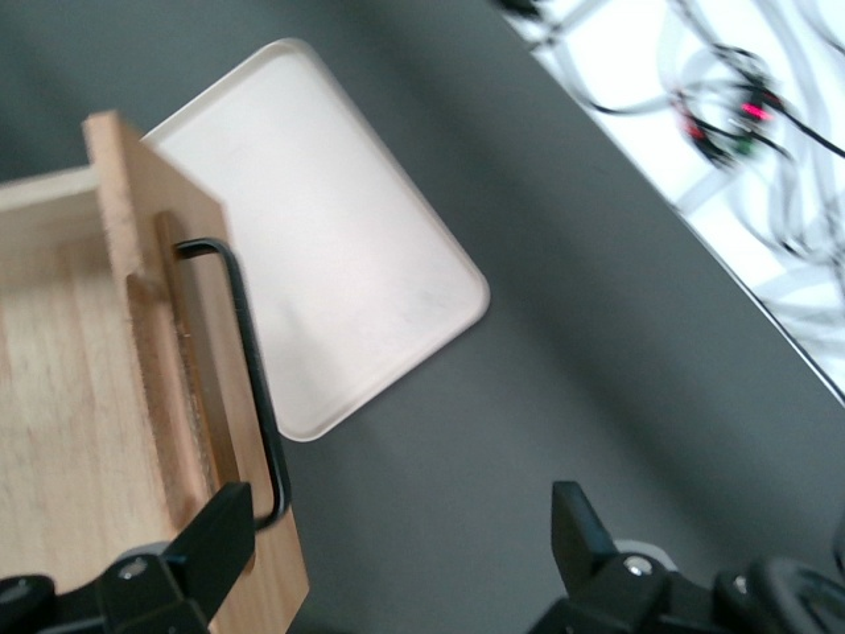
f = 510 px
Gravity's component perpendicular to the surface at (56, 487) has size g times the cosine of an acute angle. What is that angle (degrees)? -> 8
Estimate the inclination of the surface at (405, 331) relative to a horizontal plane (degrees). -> 0
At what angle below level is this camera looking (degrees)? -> 86
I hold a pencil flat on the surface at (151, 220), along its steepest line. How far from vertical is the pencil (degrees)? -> 4
